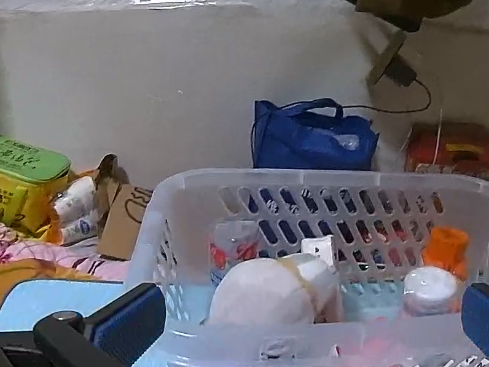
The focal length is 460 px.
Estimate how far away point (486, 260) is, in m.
0.375
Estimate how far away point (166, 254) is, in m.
0.285
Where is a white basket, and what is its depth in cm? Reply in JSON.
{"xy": [365, 230], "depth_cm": 38.7}
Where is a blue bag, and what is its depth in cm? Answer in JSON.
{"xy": [290, 136], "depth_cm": 93.6}
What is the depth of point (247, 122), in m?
1.036
